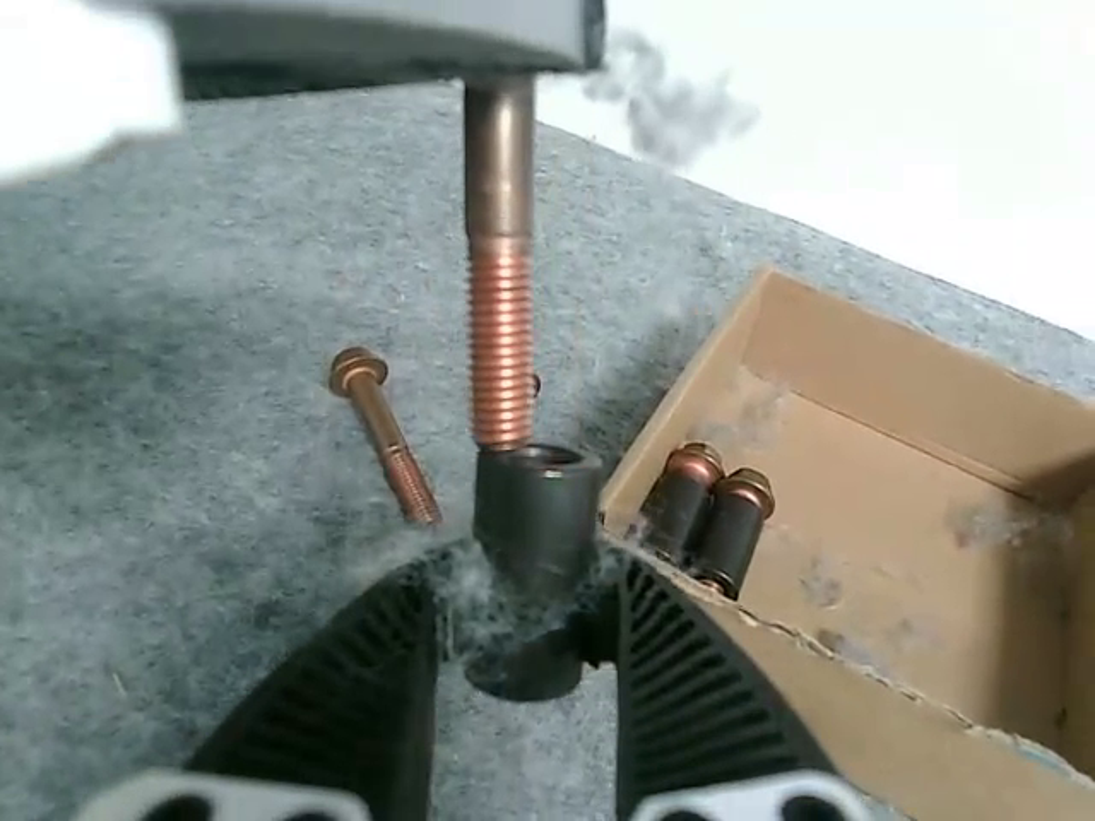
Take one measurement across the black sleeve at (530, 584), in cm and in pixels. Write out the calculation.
Real size ≈ 3.6 cm
Edge pixels: (521, 700), (543, 446)
Size in the image = √((543 - 521)² + (700 - 446)²) = 255 px
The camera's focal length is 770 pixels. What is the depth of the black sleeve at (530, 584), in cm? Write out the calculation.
Distance = focal length · real size / size in the image = 770 · 3.6 / 255 = 10.9 cm
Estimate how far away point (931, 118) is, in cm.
41.7
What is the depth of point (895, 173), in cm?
43.9
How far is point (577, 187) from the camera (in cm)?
44.8
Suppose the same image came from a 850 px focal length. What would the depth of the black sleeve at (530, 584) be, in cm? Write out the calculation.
Distance = focal length · real size / size in the image = 850 · 3.6 / 255 = 12.0 cm
